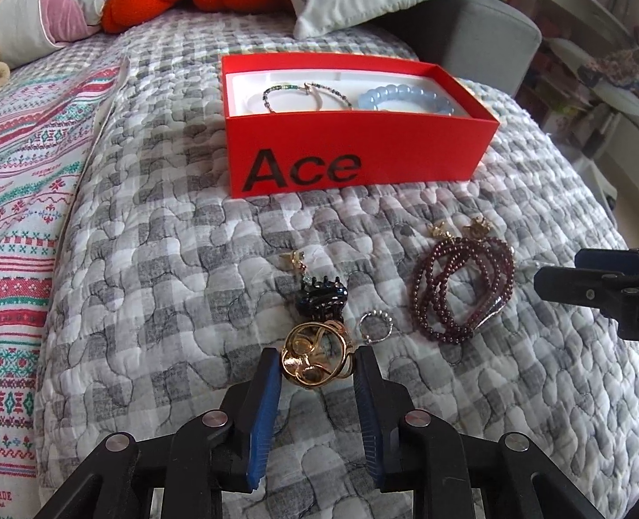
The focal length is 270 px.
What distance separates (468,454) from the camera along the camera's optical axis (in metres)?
0.065

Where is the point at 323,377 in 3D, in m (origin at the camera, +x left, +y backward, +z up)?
(-0.002, -0.123, -0.047)

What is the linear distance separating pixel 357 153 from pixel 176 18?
619mm

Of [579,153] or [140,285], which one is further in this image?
[579,153]

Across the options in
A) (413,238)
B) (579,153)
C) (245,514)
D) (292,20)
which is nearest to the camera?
(245,514)

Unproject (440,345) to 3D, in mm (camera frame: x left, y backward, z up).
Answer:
(-60, -151, -43)

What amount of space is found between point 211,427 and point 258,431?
0.041ft

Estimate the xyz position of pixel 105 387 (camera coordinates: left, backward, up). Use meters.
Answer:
(0.099, -0.118, -0.058)

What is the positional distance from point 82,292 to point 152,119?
16.6 centimetres

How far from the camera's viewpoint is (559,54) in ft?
2.130

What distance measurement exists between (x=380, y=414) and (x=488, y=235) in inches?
6.50

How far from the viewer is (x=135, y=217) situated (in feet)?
0.574

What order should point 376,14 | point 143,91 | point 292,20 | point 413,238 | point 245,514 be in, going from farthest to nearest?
point 292,20 → point 376,14 → point 143,91 → point 413,238 → point 245,514

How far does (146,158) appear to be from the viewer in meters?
0.206

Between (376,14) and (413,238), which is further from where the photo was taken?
(376,14)

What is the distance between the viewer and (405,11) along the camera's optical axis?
0.426 m

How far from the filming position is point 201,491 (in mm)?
52

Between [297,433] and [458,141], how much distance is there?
7.73 inches

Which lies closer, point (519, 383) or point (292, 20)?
point (519, 383)

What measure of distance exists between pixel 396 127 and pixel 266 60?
11.1cm

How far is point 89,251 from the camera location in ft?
0.531

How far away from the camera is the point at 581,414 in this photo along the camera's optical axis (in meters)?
0.130

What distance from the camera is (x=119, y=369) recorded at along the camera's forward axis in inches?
4.88
